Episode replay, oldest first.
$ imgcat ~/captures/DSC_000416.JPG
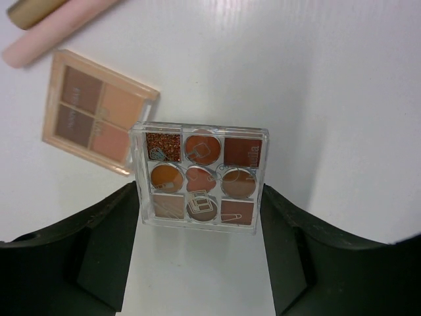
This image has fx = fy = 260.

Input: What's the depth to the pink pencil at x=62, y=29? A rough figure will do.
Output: About 15 cm
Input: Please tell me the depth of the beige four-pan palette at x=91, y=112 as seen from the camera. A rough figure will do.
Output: About 18 cm
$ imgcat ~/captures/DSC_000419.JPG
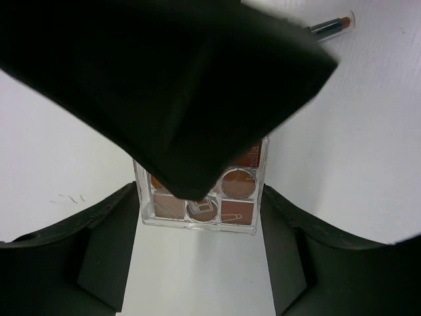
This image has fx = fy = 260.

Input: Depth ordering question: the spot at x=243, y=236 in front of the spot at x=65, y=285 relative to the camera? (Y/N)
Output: N
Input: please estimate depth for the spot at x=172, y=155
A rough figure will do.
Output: About 8 cm
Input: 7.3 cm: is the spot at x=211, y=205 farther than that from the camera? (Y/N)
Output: Y
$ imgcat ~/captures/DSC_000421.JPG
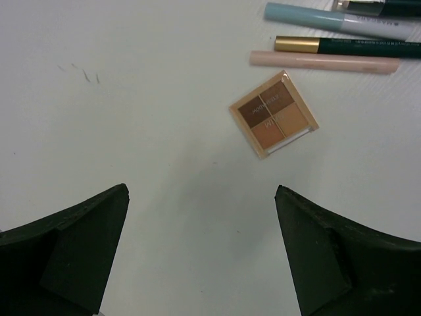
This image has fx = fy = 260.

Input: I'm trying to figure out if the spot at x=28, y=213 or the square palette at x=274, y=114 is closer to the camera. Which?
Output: The square palette at x=274, y=114
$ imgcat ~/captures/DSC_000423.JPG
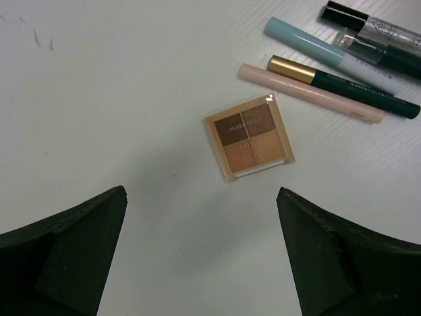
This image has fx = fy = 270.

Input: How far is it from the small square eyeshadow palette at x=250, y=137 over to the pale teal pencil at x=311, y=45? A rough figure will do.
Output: About 9 cm
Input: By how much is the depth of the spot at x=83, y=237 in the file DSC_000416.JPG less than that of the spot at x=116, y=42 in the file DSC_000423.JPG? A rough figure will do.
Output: 17 cm
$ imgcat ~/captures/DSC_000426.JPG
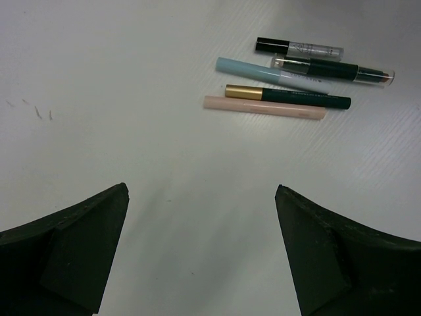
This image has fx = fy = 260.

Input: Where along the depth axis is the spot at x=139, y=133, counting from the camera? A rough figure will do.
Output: About 30 cm
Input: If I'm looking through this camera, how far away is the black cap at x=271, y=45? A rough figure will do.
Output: About 27 cm
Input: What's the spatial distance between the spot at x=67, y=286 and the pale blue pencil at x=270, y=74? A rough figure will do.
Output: About 25 cm
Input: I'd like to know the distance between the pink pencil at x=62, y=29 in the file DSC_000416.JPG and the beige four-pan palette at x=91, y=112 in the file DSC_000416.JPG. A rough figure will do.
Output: About 5 cm
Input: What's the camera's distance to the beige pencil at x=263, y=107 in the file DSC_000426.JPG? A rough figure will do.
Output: About 28 cm
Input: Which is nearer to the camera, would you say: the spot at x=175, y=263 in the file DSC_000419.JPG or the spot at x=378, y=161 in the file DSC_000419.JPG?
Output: The spot at x=378, y=161 in the file DSC_000419.JPG
